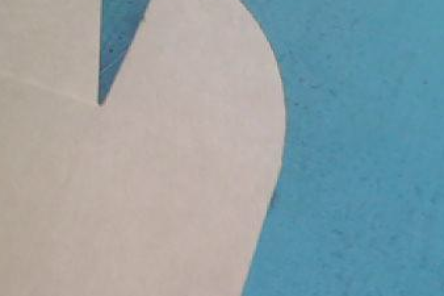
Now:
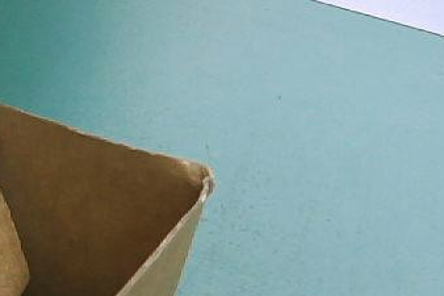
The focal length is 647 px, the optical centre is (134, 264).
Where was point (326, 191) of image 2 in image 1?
[428, 42]
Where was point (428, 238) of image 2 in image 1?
out of view
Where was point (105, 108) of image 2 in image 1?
out of view
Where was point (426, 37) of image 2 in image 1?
out of view
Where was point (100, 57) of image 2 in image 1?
out of view
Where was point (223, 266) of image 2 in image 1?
[283, 133]
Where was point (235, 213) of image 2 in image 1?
[307, 64]
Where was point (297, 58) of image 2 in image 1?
out of view
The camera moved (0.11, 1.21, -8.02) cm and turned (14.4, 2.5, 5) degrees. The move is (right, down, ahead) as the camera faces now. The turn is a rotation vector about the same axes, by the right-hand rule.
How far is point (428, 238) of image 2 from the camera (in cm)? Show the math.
Same point in image 1: out of view, so can't triangulate
Estimated depth: about 47.7 cm
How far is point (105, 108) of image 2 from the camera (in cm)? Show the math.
Same point in image 1: out of view, so can't triangulate
Estimated depth: about 50.8 cm
